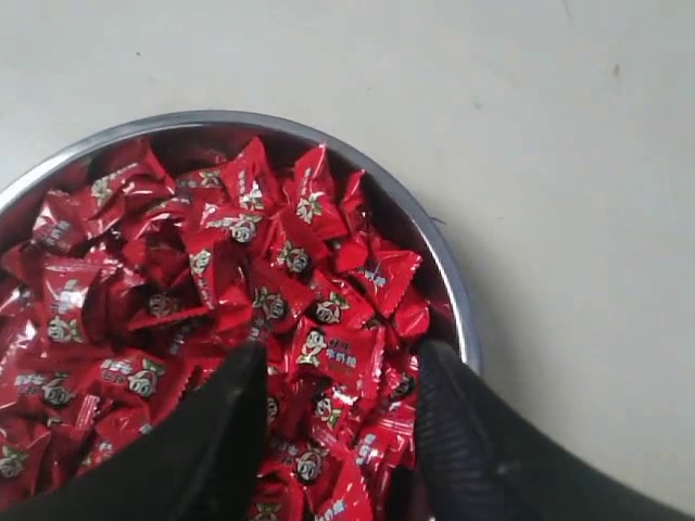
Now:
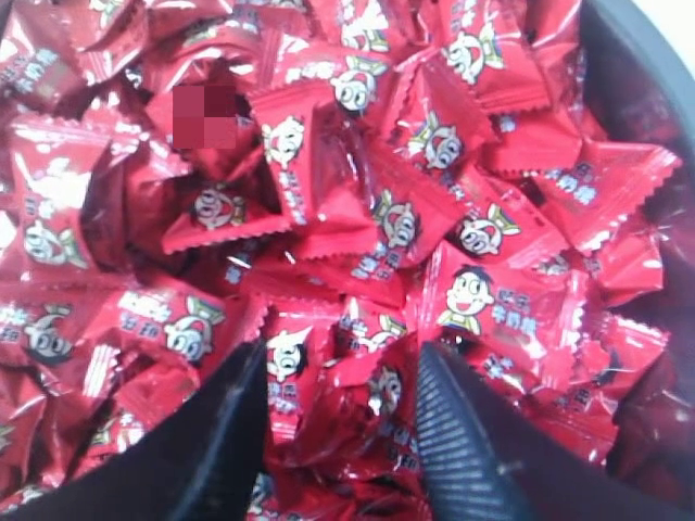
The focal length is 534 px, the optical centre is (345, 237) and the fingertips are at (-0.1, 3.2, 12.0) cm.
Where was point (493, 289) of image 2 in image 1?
[326, 339]
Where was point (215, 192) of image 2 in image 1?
[162, 296]
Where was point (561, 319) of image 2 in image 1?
[373, 356]
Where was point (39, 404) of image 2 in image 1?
[47, 437]
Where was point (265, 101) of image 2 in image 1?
[191, 241]
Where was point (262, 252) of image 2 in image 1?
[192, 333]
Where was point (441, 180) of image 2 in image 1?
[300, 279]
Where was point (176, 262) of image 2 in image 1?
[137, 341]
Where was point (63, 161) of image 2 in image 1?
[73, 281]
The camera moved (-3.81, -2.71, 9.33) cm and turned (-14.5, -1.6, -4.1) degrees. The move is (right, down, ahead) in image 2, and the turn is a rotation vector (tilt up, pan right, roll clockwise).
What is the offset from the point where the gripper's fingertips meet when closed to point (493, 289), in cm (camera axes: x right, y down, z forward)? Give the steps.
Same point in image 1: (326, 339)
Lens distortion: small
Without the rotation = (326, 339) rotated by (14.5, 1.6, 4.1) degrees = (339, 202)
Parallax in x = 339 - 493 = -154 px
Pixels from centre = 339 - 345 = -6 px
Depth = (focal length * move right - pixels from centre * move ahead) / parallax = (534 * (-3.81) - (-6) * 9.33) / (-154) = (-2034.54 - (-55.98)) / (-154) = -1978.56 / (-154) = 12.8 cm
Right of the camera = (x - centre x) * depth / focal length = (493 - 345) * 12.8 / 534 = 3.5 cm
Down from the camera = (y - centre y) * depth / focal length = (289 - 237) * 12.8 / 534 = 1.2 cm
Offset = (right, down, depth) - fingertips = (3.5, 1.2, 12.8) - (-0.1, 3.2, 12.0) = (3.6, -2.0, 0.8) cm
Would closing now pinch that exact spot? maybe
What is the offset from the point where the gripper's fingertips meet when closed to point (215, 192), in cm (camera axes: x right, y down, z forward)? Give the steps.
Same point in image 1: (162, 296)
Lens distortion: small
Without the rotation = (162, 296) rotated by (14.5, 1.6, 4.1) degrees = (178, 148)
Parallax in y = 148 - 192 = -44 px
Pixels from centre = 148 - 237 = -89 px
Depth = (focal length * move down - pixels from centre * move ahead) / parallax = (534 * (-2.71) - (-89) * 9.33) / (-44) = (-1447.14 - (-830.37)) / (-44) = -616.77 / (-44) = 14.0 cm
Right of the camera = (x - centre x) * depth / focal length = (215 - 345) * 14.0 / 534 = -3.4 cm
Down from the camera = (y - centre y) * depth / focal length = (192 - 237) * 14.0 / 534 = -1.2 cm
Offset = (right, down, depth) - fingertips = (-3.4, -1.2, 14.0) - (-0.1, 3.2, 12.0) = (-3.3, -4.4, 2.0) cm
Would closing now pinch that exact spot? no
